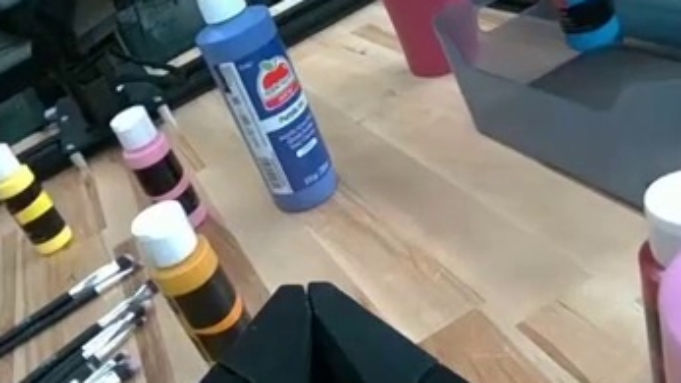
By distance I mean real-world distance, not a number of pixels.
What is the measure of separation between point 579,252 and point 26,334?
36.5cm

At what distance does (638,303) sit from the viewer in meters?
0.30

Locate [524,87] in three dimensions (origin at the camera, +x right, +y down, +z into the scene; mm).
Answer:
(104, -60, 384)

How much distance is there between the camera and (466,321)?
32.4 cm

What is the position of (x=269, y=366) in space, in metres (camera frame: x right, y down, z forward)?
(-0.008, 0.020, 0.072)

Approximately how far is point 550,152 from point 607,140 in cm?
5.2

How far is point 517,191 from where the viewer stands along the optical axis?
0.39 meters

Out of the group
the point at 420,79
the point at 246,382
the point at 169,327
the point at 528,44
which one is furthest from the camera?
the point at 420,79

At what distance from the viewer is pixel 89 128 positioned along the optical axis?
26.90 inches

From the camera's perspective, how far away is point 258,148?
0.43 m

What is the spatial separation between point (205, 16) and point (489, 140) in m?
0.21

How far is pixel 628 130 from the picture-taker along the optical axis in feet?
1.09

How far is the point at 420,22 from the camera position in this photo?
0.52m

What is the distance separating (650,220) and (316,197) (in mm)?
264

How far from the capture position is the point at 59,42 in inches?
24.02

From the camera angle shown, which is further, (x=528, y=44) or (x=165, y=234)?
(x=528, y=44)

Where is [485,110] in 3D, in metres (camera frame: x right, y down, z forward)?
(0.094, -0.053, 0.438)

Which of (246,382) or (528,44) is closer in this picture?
(246,382)

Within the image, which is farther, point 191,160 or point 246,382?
point 191,160

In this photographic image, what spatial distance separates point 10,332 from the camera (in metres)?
0.43

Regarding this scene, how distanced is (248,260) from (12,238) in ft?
0.96

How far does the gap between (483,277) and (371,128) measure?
203mm

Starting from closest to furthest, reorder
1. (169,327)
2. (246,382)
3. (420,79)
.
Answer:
(246,382)
(169,327)
(420,79)
